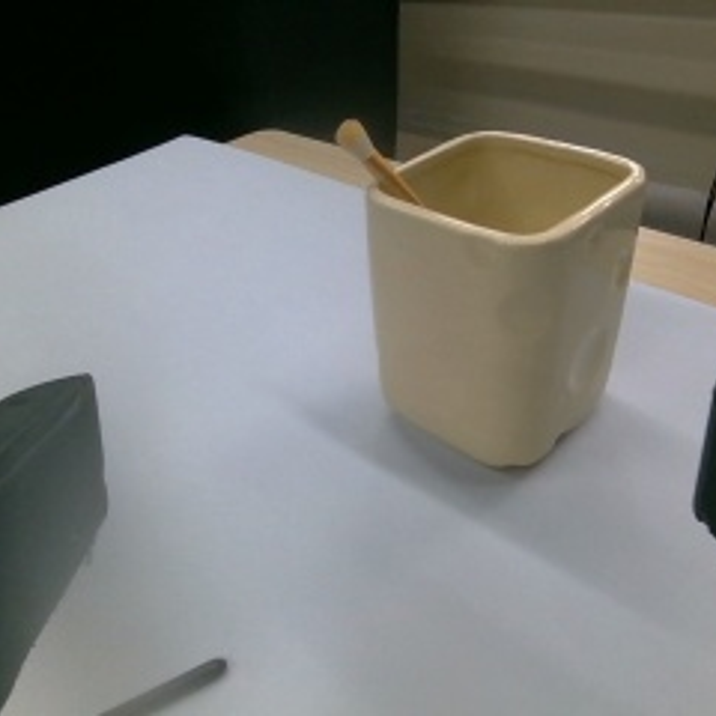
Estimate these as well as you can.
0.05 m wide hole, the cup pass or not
No
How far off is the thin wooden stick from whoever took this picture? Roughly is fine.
Roughly 0.24 m from the viewpoint.
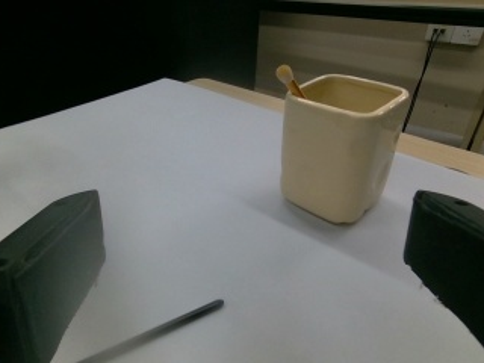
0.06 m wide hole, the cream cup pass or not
No
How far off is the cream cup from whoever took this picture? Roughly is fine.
Roughly 0.25 m from the viewpoint.
